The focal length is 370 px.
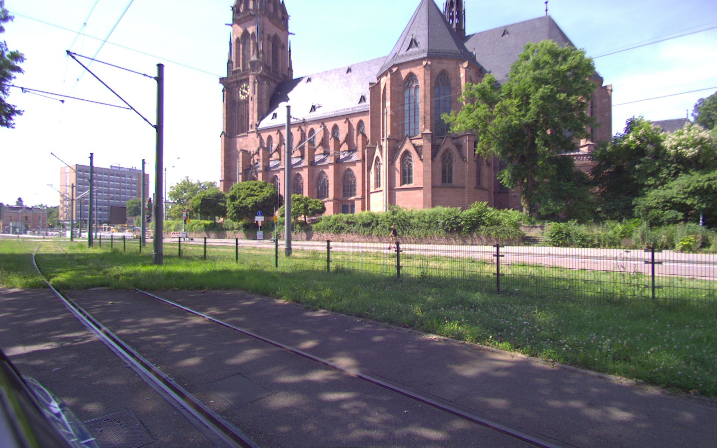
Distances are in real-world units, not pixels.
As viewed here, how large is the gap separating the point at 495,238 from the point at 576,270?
16.6 m

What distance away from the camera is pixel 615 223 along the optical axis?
29.3 metres

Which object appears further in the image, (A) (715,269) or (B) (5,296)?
(A) (715,269)

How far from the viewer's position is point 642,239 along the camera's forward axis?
82.3ft

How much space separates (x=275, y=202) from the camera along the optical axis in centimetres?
5055

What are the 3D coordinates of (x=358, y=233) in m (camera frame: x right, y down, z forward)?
(0.59, 1.11, 38.85)

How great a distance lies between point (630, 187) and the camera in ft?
105

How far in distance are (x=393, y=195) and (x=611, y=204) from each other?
2079cm

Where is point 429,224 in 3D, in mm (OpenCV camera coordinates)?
(6868, 205, 33517)

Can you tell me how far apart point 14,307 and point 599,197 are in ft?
121

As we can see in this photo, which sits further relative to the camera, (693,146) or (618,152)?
(618,152)

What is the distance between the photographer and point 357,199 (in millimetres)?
55837

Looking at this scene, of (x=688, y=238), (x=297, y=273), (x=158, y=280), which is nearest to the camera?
(x=158, y=280)

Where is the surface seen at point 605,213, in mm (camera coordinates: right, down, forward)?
(20896, -714, 30794)

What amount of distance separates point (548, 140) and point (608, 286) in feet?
85.2

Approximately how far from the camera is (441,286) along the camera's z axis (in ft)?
28.2

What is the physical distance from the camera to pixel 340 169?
59344mm

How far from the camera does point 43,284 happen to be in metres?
9.95

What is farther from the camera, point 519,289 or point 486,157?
point 486,157

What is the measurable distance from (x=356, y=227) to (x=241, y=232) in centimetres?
2169

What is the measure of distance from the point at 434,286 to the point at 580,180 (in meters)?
32.4

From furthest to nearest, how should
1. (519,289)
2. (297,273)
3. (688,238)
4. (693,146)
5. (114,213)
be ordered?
(114,213) → (693,146) → (688,238) → (297,273) → (519,289)

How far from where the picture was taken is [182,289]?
8.99 meters
